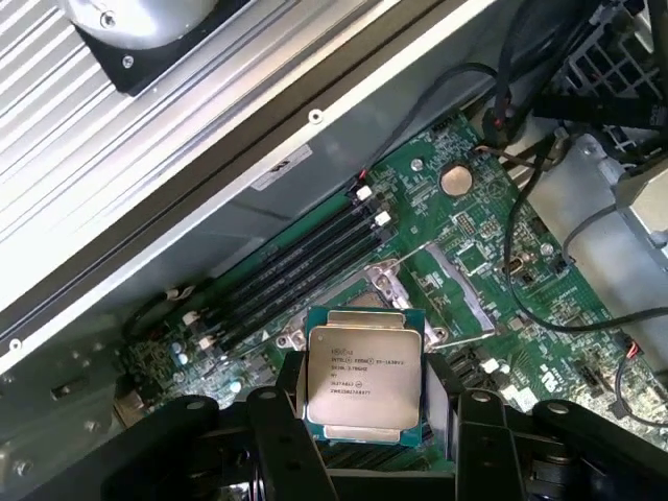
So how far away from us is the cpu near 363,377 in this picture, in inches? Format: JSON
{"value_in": 6}
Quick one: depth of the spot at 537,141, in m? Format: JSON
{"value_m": 0.28}
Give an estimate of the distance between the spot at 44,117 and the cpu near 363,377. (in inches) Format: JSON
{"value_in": 14}
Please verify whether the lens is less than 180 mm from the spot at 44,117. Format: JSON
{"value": false}
